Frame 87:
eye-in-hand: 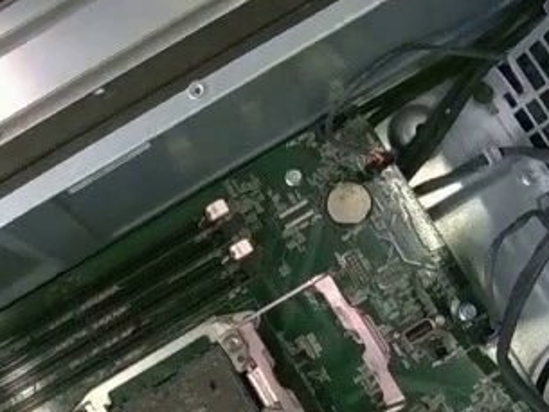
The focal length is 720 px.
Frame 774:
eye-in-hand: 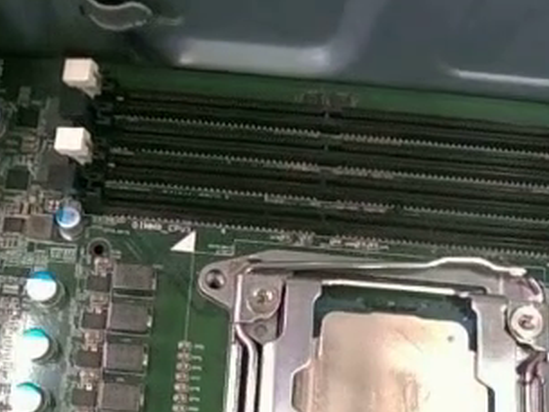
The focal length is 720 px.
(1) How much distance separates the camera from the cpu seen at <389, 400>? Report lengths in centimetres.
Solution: I'd estimate 17.8 centimeters.
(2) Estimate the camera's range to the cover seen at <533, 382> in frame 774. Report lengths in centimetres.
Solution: 18.6 centimeters.
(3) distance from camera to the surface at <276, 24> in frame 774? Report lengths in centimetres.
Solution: 20.0 centimeters or so.
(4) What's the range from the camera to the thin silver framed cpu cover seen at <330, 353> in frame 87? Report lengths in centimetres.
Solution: I'd estimate 32.7 centimeters.
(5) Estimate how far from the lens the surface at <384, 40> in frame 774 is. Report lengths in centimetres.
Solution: Approximately 20.0 centimeters.
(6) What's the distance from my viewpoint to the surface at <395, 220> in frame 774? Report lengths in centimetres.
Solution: Depth: 20.1 centimeters.
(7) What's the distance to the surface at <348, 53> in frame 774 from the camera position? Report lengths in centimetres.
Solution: It's roughly 20.7 centimeters from the lens.
